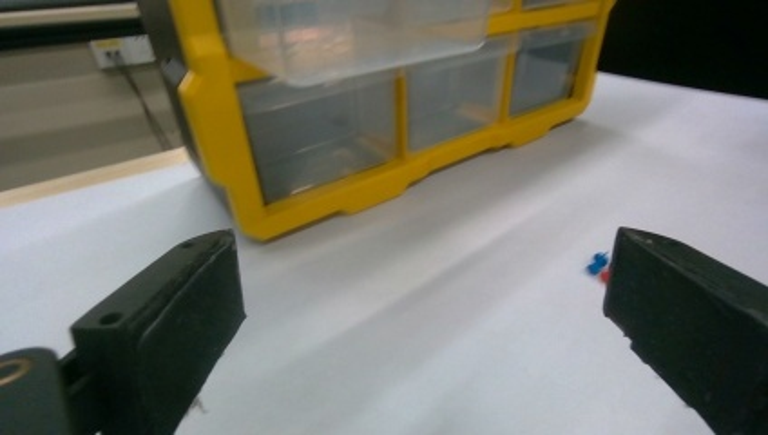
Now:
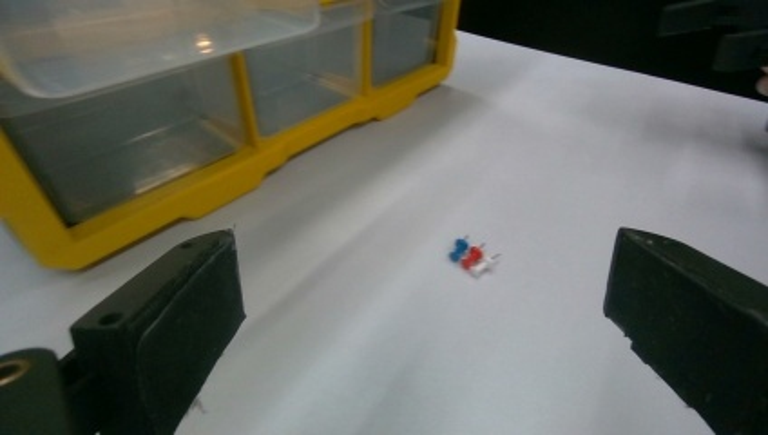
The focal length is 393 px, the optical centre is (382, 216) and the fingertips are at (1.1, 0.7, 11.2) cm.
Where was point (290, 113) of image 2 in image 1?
[433, 134]
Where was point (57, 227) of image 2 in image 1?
[259, 204]
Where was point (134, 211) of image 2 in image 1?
[307, 200]
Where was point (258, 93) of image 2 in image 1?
[411, 113]
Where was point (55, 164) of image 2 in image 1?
[263, 155]
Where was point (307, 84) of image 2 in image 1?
[446, 113]
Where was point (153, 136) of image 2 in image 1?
[318, 148]
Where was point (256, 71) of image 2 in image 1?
[412, 94]
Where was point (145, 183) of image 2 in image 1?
[313, 181]
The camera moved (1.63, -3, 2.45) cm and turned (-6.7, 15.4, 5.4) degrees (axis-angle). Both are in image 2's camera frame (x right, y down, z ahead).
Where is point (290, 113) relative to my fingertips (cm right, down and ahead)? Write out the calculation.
Same point in image 1: (433, 134)
Lens distortion: small
Without the rotation = (433, 134) rotated by (6.7, -15.4, -5.4) degrees = (316, 84)
Shift in y = 84 − 113 = -29 px
Pixels from centre = 84 − 216 = -132 px
Depth = (focal length × move down − pixels from centre × move ahead) ÷ shift = (393 × (-3) − (-132) × 2.45) ÷ (-29) = (-1179 − (-323.4)) ÷ (-29) = -855.6 ÷ (-29) = 29.5 cm
Right of the camera = (x − centre x) × depth ÷ focal length = (290 − 382) × 29.5 ÷ 393 = -6.9 cm
Down from the camera = (y − centre y) × depth ÷ focal length = (113 − 216) × 29.5 ÷ 393 = -7.7 cm
Offset = (right, down, depth) − fingertips = (-6.9, -7.7, 29.5) − (1.1, 0.7, 11.2) = (-8.0, -8.4, 18.3) cm
If I closed now, would that point be between the fingertips? no
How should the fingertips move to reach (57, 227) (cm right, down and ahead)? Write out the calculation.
Same point in image 1: (259, 204)
Lens distortion: small
Without the rotation = (259, 204) rotated by (6.7, -15.4, -5.4) degrees = (124, 171)
Shift in x = 124 − 57 = 67 px
Pixels from centre = 124 − 382 = -258 px
Depth = (focal length × move right − pixels from centre × move ahead) ÷ shift = (393 × 1.63 − (-258) × 2.45) ÷ 67 = (640.59 − (-632.1)) ÷ 67 = 1272.69 ÷ 67 = 19.0 cm
Right of the camera ≈ -15.9 cm
Down from the camera ≈ 0.5 cm
Offset = (right, down, depth) − fingertips = (-15.9, 0.5, 19.0) − (1.1, 0.7, 11.2) = (-17.0, -0.2, 7.8) cm
If I closed now, would that point be between the fingertips? no
